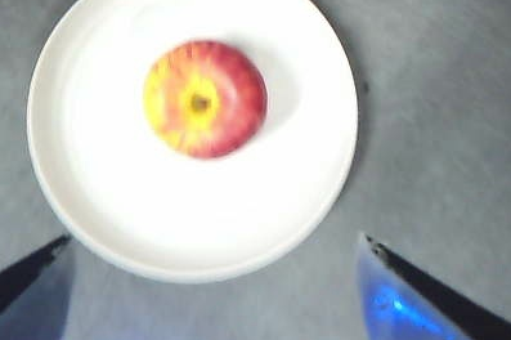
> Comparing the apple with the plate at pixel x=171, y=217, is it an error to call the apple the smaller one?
No.
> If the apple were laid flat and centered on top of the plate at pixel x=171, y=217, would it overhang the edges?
No.
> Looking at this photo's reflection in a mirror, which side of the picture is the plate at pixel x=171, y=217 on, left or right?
Right.
